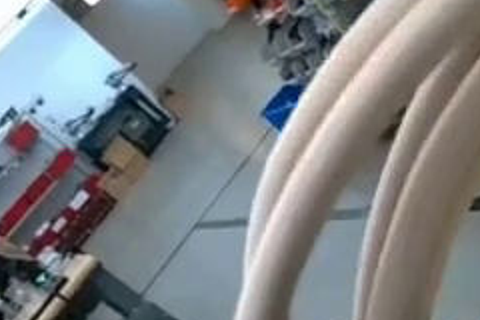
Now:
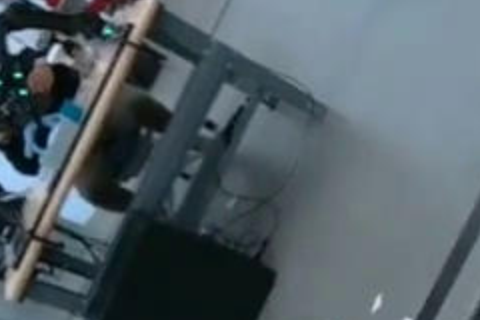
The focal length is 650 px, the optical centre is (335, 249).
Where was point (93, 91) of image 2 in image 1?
out of view
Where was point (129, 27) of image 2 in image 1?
[62, 279]
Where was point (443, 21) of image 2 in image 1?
hidden
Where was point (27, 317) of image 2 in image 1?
out of view
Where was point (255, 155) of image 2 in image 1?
out of view
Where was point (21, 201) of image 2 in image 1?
out of view
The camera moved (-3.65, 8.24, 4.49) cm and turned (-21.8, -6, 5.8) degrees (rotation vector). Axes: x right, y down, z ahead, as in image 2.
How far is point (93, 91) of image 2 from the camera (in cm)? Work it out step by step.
Same point in image 1: out of view, so can't triangulate
Depth ≈ 246.8 cm
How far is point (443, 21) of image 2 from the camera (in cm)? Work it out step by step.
Same point in image 1: hidden, so can't triangulate
Depth ≈ 235.4 cm
